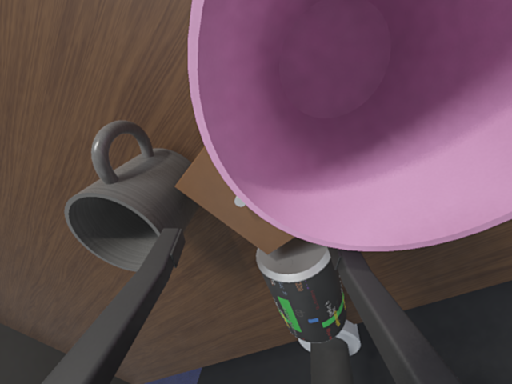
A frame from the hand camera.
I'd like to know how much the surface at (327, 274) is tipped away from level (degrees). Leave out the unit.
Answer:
52
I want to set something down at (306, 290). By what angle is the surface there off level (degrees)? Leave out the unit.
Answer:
15
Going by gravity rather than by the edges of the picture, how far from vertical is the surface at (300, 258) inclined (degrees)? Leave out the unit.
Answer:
0
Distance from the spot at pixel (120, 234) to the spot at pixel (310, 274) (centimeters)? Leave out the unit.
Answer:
18.3
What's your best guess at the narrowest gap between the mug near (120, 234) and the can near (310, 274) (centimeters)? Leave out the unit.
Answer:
7.3
